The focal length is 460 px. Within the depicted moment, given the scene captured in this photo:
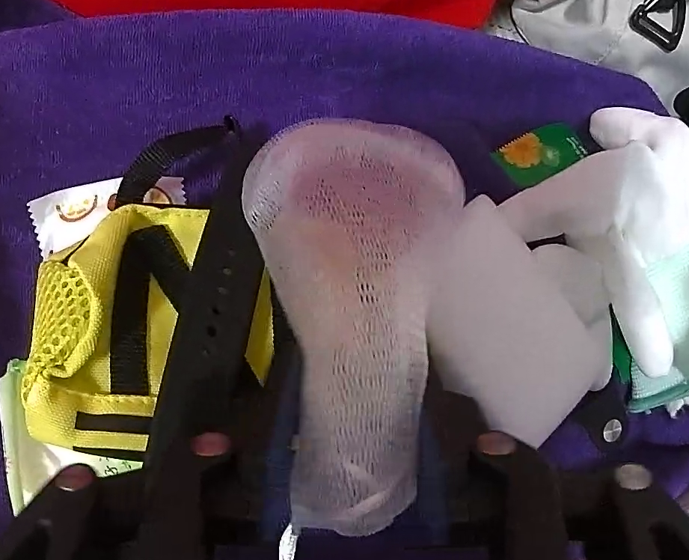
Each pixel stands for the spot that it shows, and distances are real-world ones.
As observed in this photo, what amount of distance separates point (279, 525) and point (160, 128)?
5.63 inches

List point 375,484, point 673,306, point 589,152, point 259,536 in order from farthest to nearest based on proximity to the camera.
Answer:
1. point 589,152
2. point 673,306
3. point 375,484
4. point 259,536

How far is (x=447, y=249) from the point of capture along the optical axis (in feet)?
0.45

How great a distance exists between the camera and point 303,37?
15.9 cm

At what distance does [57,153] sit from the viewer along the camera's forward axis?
143 mm

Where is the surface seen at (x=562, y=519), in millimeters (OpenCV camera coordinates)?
(34, 39, 61)

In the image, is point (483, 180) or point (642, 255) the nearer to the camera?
point (642, 255)

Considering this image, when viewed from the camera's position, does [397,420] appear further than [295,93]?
No

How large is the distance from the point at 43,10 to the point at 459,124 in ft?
0.64

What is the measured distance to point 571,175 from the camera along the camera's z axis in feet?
0.46

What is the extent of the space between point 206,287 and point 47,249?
7.1cm

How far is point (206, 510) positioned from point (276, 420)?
2.6 centimetres

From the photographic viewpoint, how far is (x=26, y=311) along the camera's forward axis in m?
0.14

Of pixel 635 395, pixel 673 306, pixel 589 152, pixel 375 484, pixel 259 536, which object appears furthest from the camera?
pixel 589 152

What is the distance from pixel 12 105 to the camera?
0.13 metres

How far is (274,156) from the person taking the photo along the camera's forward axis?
0.13 metres

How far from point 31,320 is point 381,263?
12.2cm

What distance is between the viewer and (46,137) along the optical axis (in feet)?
0.46

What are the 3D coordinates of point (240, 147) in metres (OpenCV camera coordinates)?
(-0.035, -0.044, 0.147)

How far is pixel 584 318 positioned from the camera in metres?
0.16

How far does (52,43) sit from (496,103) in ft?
0.64

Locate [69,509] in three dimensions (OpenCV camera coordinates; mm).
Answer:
(-47, 41, 62)

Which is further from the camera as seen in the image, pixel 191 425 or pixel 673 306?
pixel 673 306
